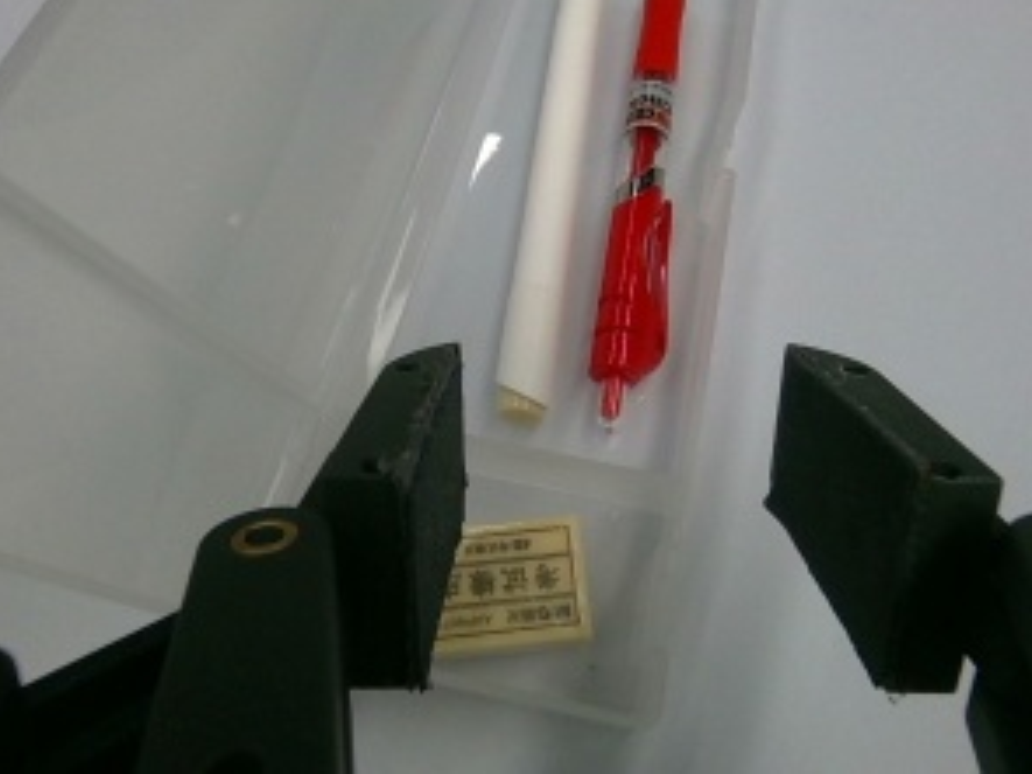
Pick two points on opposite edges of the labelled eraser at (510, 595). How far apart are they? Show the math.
Real size ≈ 2.2 cm
Opposite edges: (503, 523), (516, 649)
Apparent size = √((516 - 503)² + (649 - 523)²) = 127 px
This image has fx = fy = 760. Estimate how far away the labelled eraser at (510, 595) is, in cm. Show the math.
Depth = focal length · real size / apparent size = 760 · 2.2 / 127 = 13.2 cm
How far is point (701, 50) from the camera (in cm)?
21.7
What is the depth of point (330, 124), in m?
0.207
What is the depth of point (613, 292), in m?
0.171
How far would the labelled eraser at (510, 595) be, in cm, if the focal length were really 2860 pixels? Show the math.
Depth = focal length · real size / apparent size = 2860 · 2.2 / 127 = 49.5 cm
